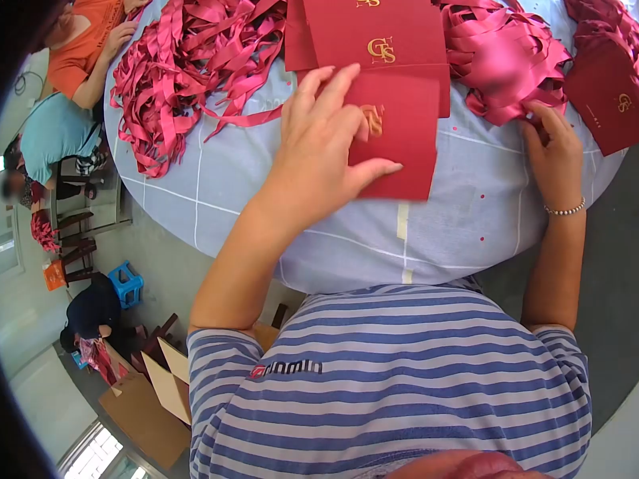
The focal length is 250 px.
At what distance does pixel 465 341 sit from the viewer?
171mm

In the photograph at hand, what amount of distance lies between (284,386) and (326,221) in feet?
0.623

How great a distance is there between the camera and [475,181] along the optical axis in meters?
0.241

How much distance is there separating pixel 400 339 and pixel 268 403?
12.5 cm

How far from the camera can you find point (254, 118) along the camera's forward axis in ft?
0.928

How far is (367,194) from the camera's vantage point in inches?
9.52

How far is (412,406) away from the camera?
5.18 inches

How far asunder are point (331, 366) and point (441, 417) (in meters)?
0.098

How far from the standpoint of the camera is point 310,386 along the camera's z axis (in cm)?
17.0

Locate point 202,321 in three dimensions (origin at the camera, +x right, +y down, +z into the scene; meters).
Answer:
(-0.142, 0.095, 0.256)

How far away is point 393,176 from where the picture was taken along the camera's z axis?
23.2 cm

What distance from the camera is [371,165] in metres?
0.216

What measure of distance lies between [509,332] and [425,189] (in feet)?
0.570

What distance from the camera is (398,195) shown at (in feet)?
0.814

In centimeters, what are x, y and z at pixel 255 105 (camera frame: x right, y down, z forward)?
(-9.1, -17.6, 28.5)

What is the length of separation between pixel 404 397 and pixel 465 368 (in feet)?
0.185

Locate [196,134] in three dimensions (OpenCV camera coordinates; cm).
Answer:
(-19.2, -15.5, 31.7)
